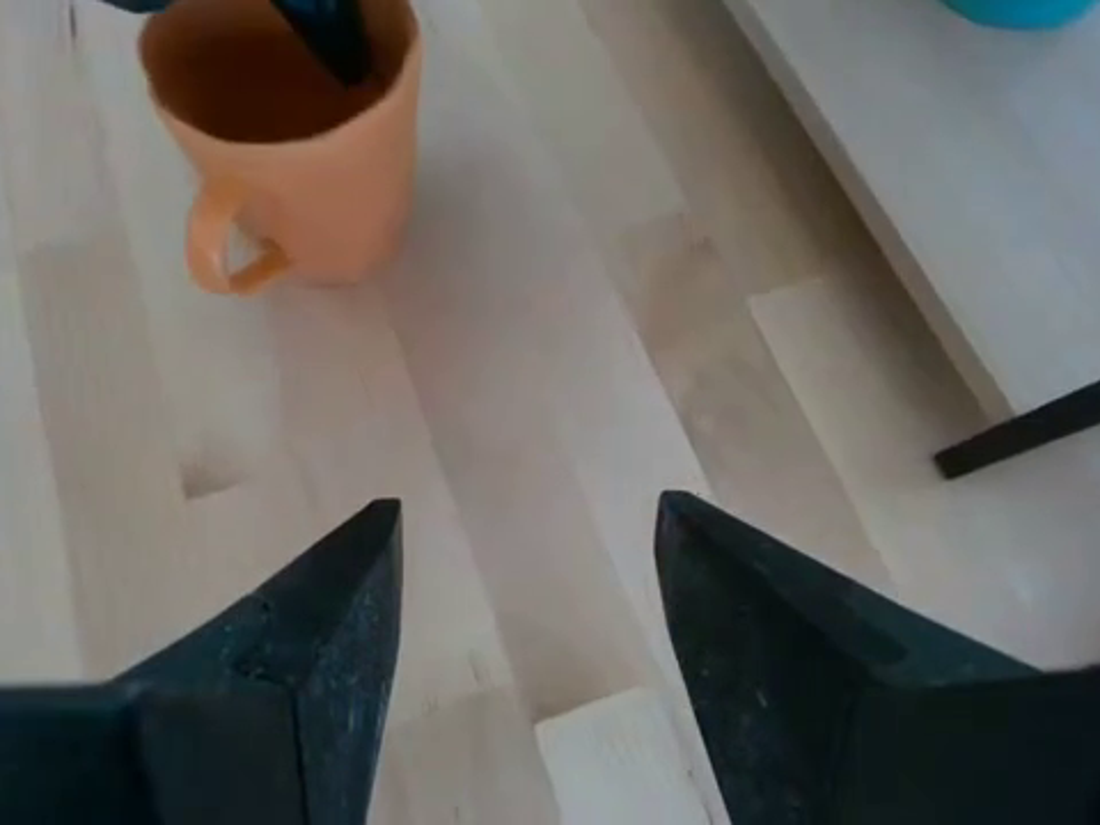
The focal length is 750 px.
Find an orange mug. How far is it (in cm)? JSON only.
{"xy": [312, 209], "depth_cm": 25.0}
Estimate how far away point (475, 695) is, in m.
0.25
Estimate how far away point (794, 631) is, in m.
0.07
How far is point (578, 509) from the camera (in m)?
0.27
